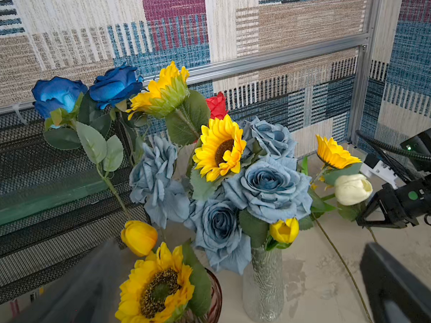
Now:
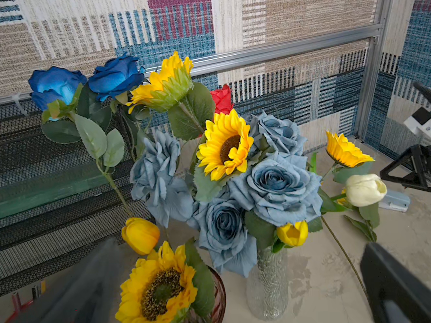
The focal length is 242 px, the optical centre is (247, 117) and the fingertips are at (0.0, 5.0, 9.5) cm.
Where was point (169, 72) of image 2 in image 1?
[167, 80]
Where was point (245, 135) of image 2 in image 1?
[238, 139]
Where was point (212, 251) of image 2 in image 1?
[208, 250]
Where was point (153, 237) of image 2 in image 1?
[151, 239]
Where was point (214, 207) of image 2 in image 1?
[209, 207]
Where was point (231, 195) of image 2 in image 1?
[226, 196]
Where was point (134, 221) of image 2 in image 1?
[133, 223]
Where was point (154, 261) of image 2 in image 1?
[152, 262]
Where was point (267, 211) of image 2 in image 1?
[260, 209]
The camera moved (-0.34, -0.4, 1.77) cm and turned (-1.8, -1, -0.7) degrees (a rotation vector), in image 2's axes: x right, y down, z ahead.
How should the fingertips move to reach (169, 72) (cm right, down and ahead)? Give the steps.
Same point in image 1: (167, 80)
Lens distortion: small
With the camera's turn undone = (167, 80) rotated by (1.8, 1, 0.7) degrees = (172, 71)
Parallax in x = 172 - 169 = 3 px, too small to triangulate
Depth by eye ≈ 26.7 cm
Right of the camera ≈ -8.6 cm
Down from the camera ≈ -4.7 cm
From the fingertips = (right, down, depth) - fingertips = (-8.6, -4.7, 26.7) - (0.0, 5.0, 9.5) = (-8.6, -9.7, 17.2) cm
Is that point where the fingertips would close? no
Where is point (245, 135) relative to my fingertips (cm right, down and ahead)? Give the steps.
Same point in image 1: (238, 139)
Lens distortion: small
With the camera's turn undone = (238, 139) rotated by (1.8, 1, 0.7) degrees = (242, 131)
Parallax in y = 131 - 135 = -4 px, too small to triangulate
Depth by eye ≈ 25.3 cm
Right of the camera = (x - centre x) * depth / focal length = (245 - 247) * 25.3 / 242 = -0.2 cm
Down from the camera = (y - centre y) * depth / focal length = (135 - 117) * 25.3 / 242 = 1.9 cm
From the fingertips = (right, down, depth) - fingertips = (-0.2, 1.9, 25.3) - (0.0, 5.0, 9.5) = (-0.2, -3.1, 15.8) cm
Is that point where the fingertips would close? no
